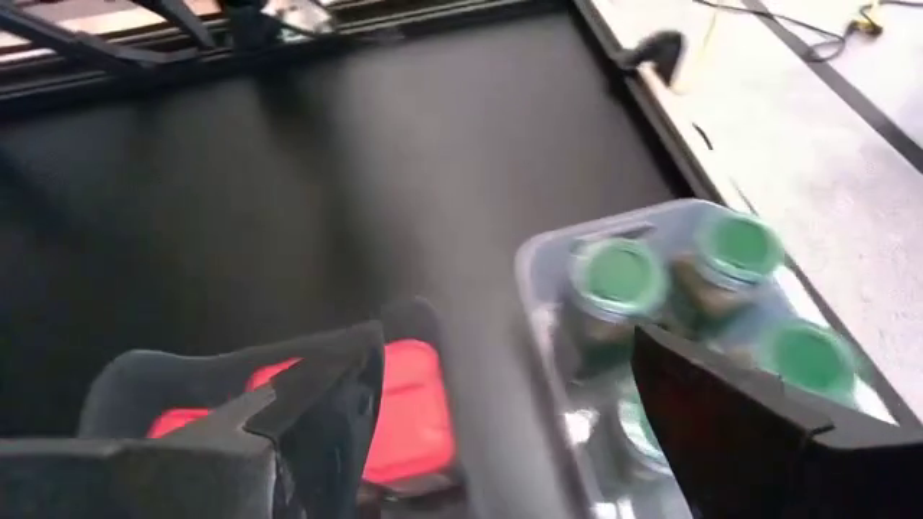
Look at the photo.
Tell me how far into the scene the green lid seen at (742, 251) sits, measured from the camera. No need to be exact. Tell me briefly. About 241 millimeters from the camera.
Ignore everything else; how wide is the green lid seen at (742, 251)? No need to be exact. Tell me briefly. About 39 millimeters.
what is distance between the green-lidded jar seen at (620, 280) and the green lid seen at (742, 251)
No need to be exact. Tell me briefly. Somewhere around 66 millimeters.
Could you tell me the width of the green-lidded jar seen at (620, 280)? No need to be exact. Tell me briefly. 46 millimeters
